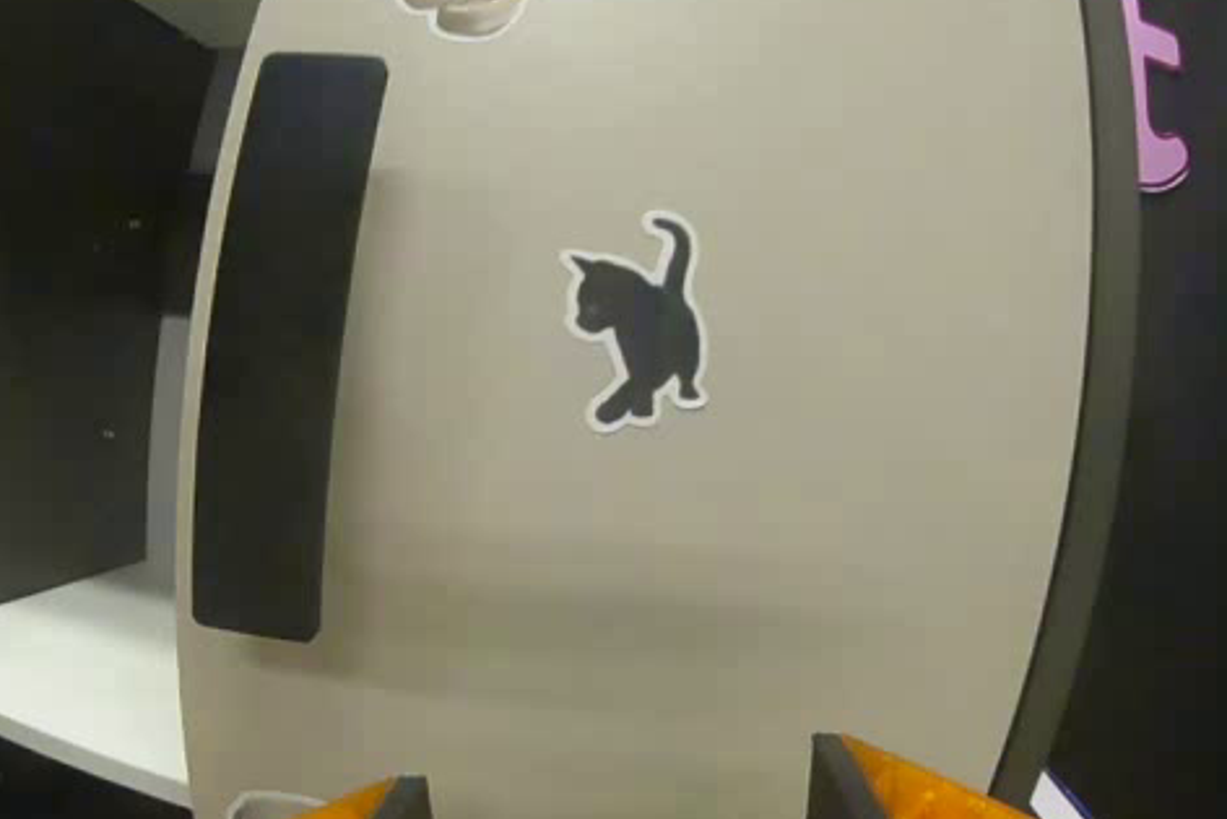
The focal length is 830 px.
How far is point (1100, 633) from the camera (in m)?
0.73
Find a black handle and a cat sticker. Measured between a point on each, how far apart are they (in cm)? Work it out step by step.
Black handle: pixel (274, 224), depth ≈ 15.0 cm
Cat sticker: pixel (632, 310), depth ≈ 18.9 cm
Gap in the image plane ≈ 7.3 cm
Depth gap = 18.9 - 15.0 = 3.9 cm
Distance = √(gap in the image plane² + depth gap²) = √(7.3² + 3.9²) = 8.3 cm
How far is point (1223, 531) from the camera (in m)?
0.70
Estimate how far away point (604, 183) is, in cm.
18.7
